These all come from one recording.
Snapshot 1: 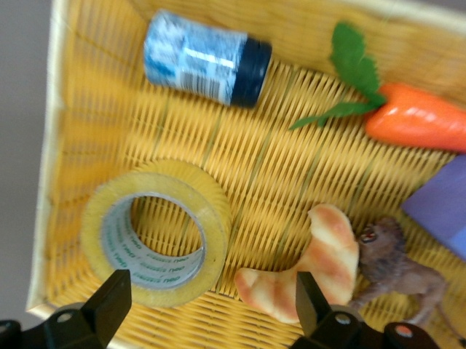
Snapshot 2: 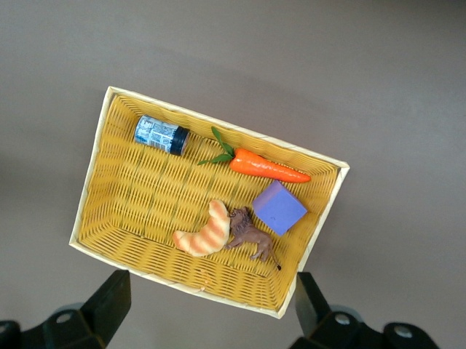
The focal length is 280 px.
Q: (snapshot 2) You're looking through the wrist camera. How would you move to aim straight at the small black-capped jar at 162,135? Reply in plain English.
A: Needs 10.1 cm left and 9.0 cm up to point at the small black-capped jar at 162,135.
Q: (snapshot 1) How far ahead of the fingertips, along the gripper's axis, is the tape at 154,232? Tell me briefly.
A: Approx. 10.6 cm.
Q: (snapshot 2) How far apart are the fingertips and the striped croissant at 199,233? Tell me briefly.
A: About 34.5 cm.
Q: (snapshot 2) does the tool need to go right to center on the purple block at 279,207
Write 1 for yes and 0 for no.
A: 1
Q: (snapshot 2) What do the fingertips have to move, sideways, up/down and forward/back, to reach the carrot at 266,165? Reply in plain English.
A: 6.6 cm right, 4.1 cm up and 31.1 cm forward from the fingertips.
